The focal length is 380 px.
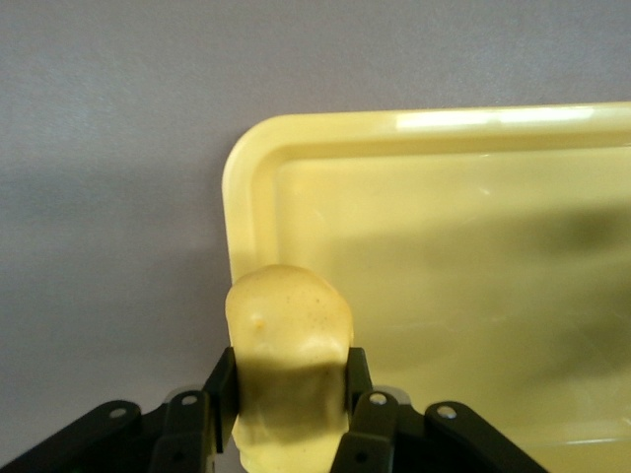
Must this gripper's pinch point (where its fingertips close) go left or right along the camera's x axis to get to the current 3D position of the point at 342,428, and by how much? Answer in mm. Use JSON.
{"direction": "right", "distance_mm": 19}

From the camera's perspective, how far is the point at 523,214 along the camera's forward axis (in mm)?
233

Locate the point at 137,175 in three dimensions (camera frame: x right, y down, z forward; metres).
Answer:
(-0.104, -0.037, 0.219)

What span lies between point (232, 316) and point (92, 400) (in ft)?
0.567

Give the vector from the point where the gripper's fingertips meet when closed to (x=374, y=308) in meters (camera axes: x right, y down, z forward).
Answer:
(0.046, -0.019, 0.078)

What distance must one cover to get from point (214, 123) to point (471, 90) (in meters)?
0.147

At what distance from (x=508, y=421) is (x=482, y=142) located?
7.62 inches

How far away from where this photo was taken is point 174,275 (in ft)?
0.763

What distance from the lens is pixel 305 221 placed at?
0.749ft

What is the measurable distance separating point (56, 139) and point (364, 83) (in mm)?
175

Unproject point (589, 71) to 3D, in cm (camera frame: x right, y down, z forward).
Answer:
(15.5, -9.7, 21.7)

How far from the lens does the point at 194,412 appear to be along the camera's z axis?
110 mm

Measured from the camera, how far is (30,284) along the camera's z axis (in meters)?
0.230

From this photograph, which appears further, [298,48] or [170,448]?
[298,48]

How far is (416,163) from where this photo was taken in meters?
0.224

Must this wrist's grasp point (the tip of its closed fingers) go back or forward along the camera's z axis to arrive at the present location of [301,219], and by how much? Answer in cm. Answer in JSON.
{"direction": "forward", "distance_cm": 6.4}

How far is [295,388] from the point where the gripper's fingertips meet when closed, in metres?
0.029

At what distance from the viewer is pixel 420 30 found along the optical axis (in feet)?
0.680

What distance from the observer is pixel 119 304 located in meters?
0.235

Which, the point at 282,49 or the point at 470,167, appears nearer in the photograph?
the point at 282,49

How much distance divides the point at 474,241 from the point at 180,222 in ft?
0.587

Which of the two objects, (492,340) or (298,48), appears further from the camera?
(492,340)

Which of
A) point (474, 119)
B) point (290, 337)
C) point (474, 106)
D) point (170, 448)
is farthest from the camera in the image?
point (474, 106)

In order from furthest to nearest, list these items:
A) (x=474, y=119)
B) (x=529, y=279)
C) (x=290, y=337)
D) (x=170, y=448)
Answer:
(x=529, y=279) > (x=474, y=119) > (x=290, y=337) > (x=170, y=448)

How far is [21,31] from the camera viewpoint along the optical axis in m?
0.198

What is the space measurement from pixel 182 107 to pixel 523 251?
0.220m

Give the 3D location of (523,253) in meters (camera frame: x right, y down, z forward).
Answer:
(0.128, 0.008, 0.238)
